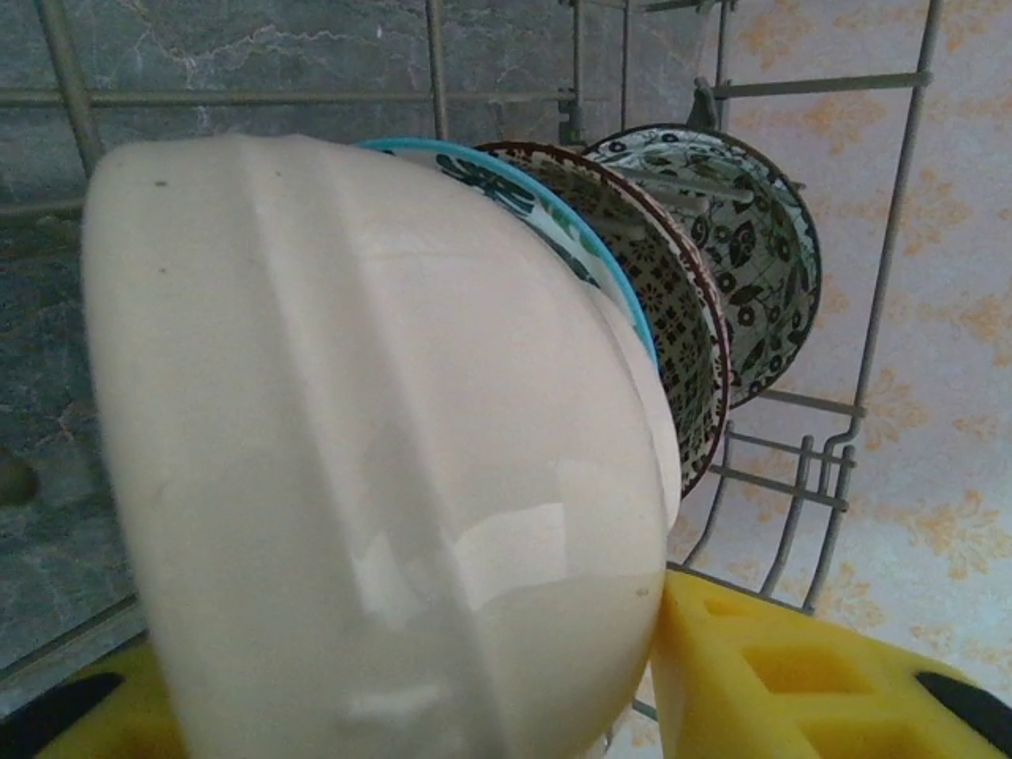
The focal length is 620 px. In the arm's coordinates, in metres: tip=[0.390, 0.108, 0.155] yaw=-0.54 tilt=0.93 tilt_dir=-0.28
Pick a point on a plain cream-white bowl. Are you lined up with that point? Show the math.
Plain cream-white bowl: pixel (381, 454)
Spot straight below the gripper: (128, 422)
Gap right in the picture ≈ -0.029 m (measured in the arm's xy plane; from this camera angle, the point appears right of the landing spot)
Gap up in the picture ≈ 0.035 m (measured in the arm's xy plane; from this camera angle, the point appears below the landing spot)
Picture right, in the arm's axes = (cos(yaw), sin(yaw)) = (cos(-0.54), sin(-0.54)) = (0.858, -0.514)
Picture up, in the arm's axes = (-sin(yaw), cos(yaw)) = (0.514, 0.858)
Move = gap right × picture right + gap up × picture up = -0.029 × (0.858, -0.514) + 0.035 × (0.514, 0.858) = (-0.007, 0.045) m
New position = tip + move = (0.390, 0.108) + (-0.007, 0.045) = (0.383, 0.153) m
Length of the move = √((-0.007)² + 0.045²) = 0.046 m
Lined up (within 0.02 m)? 0.046 ≥ 0.02, so no
